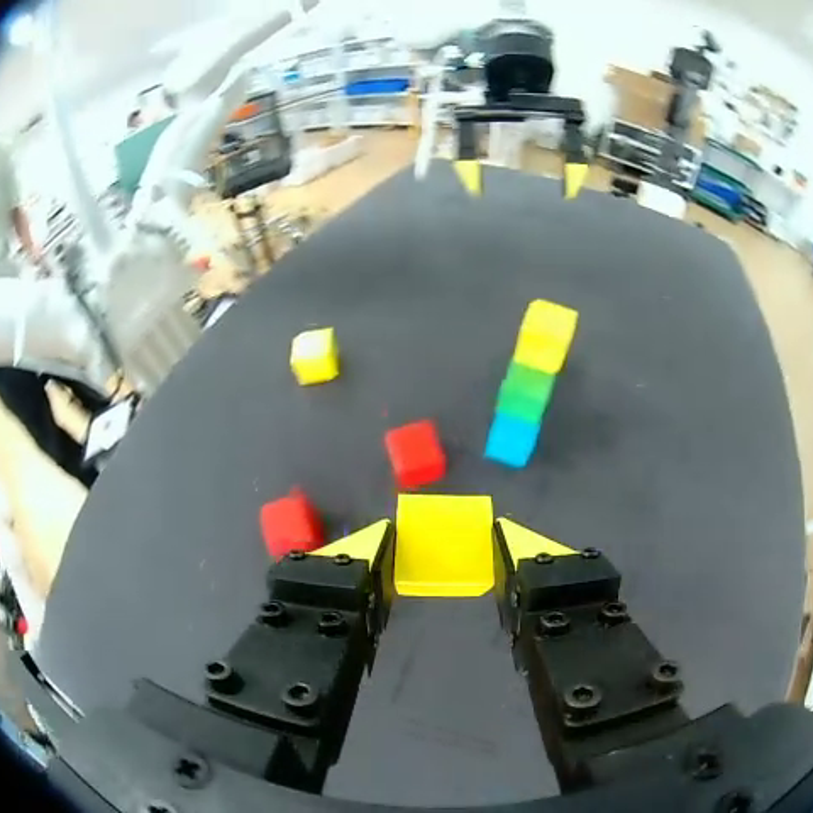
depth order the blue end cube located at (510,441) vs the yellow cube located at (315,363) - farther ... yellow cube
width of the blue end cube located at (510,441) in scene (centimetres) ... 3
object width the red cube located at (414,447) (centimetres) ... 3
